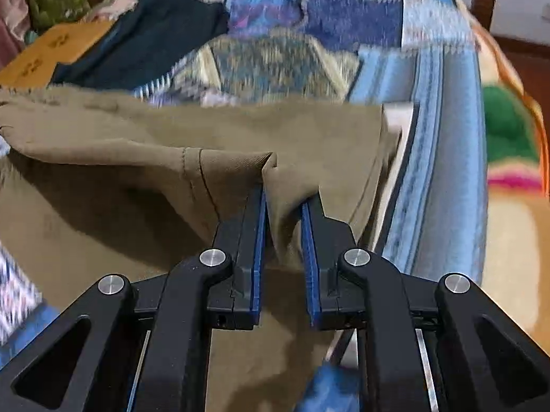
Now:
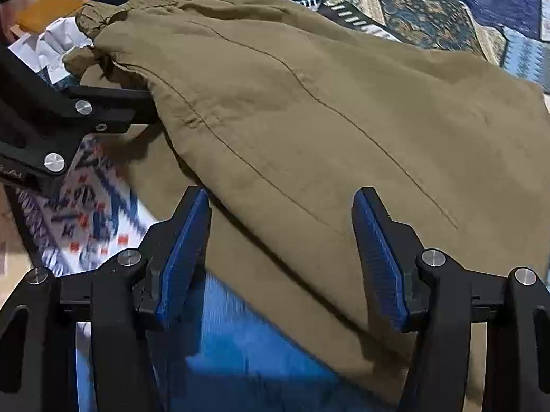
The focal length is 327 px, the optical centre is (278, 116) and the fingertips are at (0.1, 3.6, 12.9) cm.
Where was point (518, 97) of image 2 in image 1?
[347, 126]
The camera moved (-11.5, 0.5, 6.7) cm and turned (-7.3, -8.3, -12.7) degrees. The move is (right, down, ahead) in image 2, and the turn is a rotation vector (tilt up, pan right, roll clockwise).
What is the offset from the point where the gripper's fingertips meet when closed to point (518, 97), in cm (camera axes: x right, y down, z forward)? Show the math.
Match in image 1: (347, 126)
Lens distortion: too large to triangulate
Depth ≈ 25.3 cm
Right of the camera ≈ 23.1 cm
Down from the camera ≈ -1.8 cm
Offset = (right, down, depth) - fingertips = (23.1, -1.8, 25.3) - (0.1, 3.6, 12.9) = (23.0, -5.4, 12.4) cm
Would closing now pinch that exact spot? no
